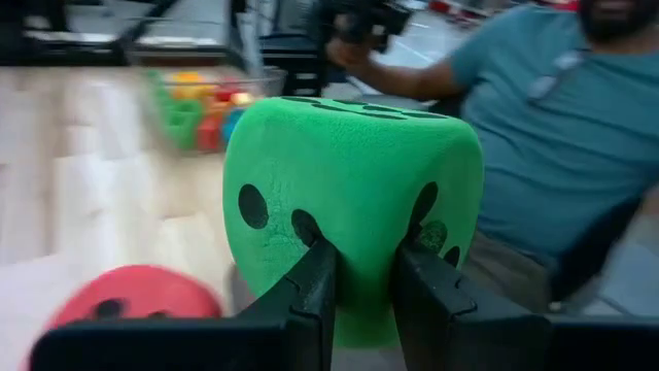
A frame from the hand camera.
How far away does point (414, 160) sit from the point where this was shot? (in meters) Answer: Roughly 0.086 meters.
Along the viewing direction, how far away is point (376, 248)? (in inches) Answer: Roughly 3.5 inches.
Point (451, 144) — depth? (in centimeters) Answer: Roughly 9.4 centimeters.
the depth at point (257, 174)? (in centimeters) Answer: Roughly 10.9 centimeters.
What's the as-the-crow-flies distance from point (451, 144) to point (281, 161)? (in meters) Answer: Roughly 0.050 meters.
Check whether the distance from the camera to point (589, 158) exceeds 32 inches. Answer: No.
